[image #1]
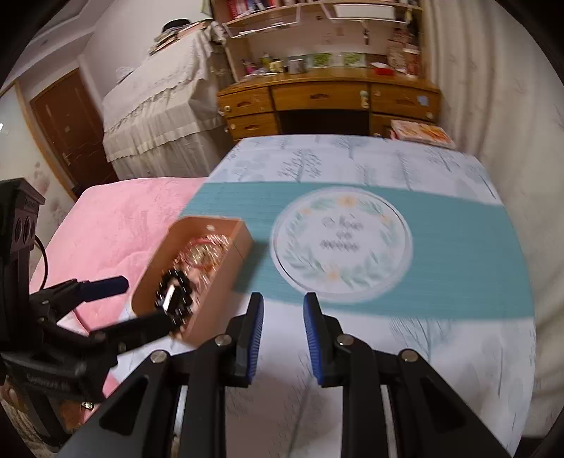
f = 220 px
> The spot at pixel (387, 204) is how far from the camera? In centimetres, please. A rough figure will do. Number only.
31
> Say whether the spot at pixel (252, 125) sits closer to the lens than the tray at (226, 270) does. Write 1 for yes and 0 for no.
0
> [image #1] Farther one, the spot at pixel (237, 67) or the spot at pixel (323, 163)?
spot at pixel (237, 67)
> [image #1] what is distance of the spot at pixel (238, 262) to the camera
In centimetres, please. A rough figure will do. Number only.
29
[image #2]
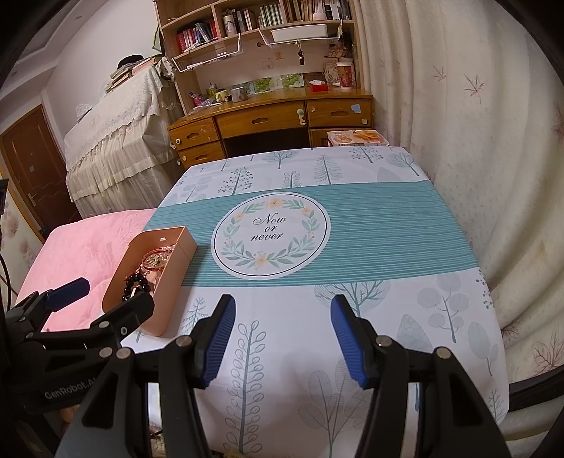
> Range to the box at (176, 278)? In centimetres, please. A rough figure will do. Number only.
30
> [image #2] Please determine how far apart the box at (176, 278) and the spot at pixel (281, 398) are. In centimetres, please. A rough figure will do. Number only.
22
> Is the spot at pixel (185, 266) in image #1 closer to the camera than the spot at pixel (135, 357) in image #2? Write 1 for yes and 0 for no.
0
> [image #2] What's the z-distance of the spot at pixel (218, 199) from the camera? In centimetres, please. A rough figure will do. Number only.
45
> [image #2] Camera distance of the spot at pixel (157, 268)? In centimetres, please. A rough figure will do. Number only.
30
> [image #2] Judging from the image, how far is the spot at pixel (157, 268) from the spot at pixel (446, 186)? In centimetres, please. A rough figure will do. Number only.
61
